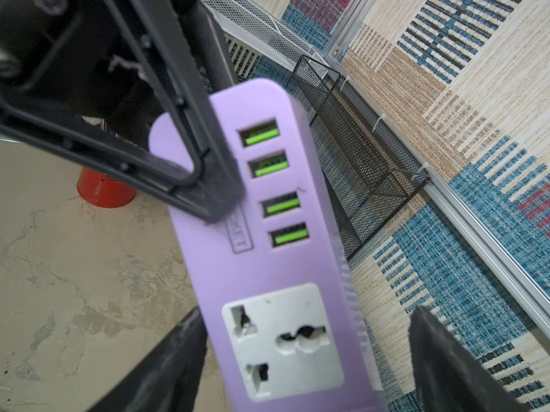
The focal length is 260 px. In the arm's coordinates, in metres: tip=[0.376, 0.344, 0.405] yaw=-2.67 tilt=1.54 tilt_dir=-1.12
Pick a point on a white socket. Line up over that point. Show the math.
White socket: at (283, 365)
Going straight down, the gripper lands at: (311, 326)
Gap right in the picture ≈ -0.008 m
Gap up in the picture ≈ -0.013 m
Picture right, in the arm's axes = (cos(yaw), sin(yaw)) = (cos(-2.67), sin(-2.67)) = (-0.891, -0.454)
Picture up, in the arm's axes = (-sin(yaw), cos(yaw)) = (0.454, -0.891)
Move = gap right * picture right + gap up * picture up = -0.008 * (-0.891, -0.454) + (-0.013) * (0.454, -0.891) = (0.001, 0.015) m
Goal = tip + move = (0.376, 0.344) + (0.001, 0.015) = (0.377, 0.359) m
Length of the move = sqrt(0.001^2 + 0.015^2) = 0.015 m
Lined up to begin with (within 0.02 m)? 0.015 < 0.02, so yes
